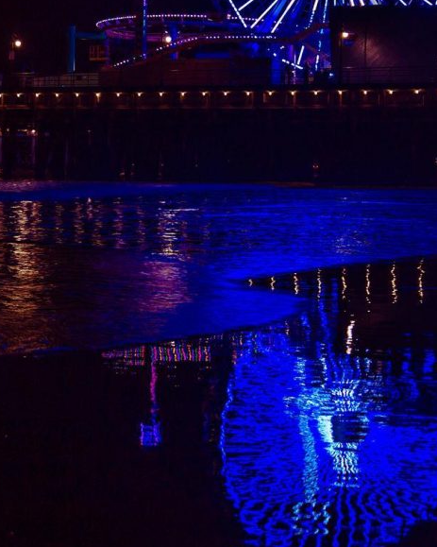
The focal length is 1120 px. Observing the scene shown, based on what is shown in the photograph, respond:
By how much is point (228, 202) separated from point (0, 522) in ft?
108

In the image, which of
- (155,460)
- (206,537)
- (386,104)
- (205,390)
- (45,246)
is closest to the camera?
(206,537)

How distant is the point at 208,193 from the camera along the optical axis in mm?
46482

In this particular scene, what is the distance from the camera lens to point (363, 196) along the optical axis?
43.6 meters

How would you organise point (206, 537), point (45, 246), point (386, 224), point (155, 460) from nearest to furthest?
point (206, 537) < point (155, 460) < point (45, 246) < point (386, 224)

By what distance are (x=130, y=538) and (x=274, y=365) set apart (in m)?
4.64

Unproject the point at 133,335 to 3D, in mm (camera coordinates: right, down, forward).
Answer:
(-847, 619, 11302)

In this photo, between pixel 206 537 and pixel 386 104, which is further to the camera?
pixel 386 104

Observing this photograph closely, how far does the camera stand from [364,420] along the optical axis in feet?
25.0

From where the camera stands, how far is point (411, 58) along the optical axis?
200 ft

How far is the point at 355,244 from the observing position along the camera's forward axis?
21.8 metres

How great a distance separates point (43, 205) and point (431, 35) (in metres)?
31.5

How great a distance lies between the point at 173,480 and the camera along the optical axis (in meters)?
6.20

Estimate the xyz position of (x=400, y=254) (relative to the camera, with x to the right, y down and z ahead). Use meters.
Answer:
(3.23, -0.33, 19.85)

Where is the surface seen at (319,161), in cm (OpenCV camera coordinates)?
(541, -601, 5970)

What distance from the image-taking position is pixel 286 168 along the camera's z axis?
198ft

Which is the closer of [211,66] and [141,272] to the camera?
[141,272]

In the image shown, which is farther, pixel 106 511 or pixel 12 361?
pixel 12 361

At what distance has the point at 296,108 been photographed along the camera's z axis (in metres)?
59.4

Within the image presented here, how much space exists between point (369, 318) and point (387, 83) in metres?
47.0

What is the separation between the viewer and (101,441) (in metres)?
7.07

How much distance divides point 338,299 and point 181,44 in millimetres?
60165

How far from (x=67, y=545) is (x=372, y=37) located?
58685 mm
